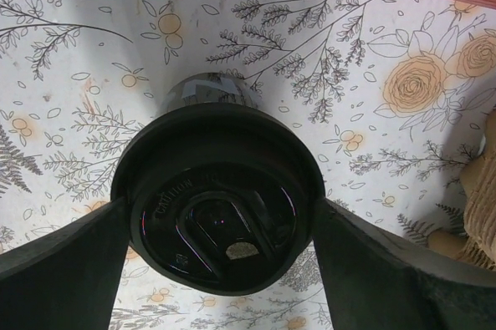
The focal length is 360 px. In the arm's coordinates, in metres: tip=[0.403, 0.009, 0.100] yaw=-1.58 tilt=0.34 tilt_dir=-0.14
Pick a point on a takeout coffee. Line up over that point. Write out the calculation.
Takeout coffee: at (218, 196)
Spot straight below the gripper: (218, 203)
Gap right in the image ≈ 0.000 m
Gap up in the image ≈ 0.010 m
Image right, in the arm's axes = (cos(yaw), sin(yaw)) = (cos(-1.58), sin(-1.58)) = (-0.009, -1.000)
Image up, in the arm's axes = (-sin(yaw), cos(yaw)) = (1.000, -0.009)
Move = gap right × image right + gap up × image up = 0.000 × (-0.009, -1.000) + 0.010 × (1.000, -0.009) = (0.010, 0.000) m
Target = tip + move = (0.403, 0.009) + (0.010, 0.000) = (0.413, 0.009) m
Length of the move = √(0.010² + 0.000²) = 0.010 m
Lined up to begin with (within 0.02 m)? 0.010 < 0.02, so yes
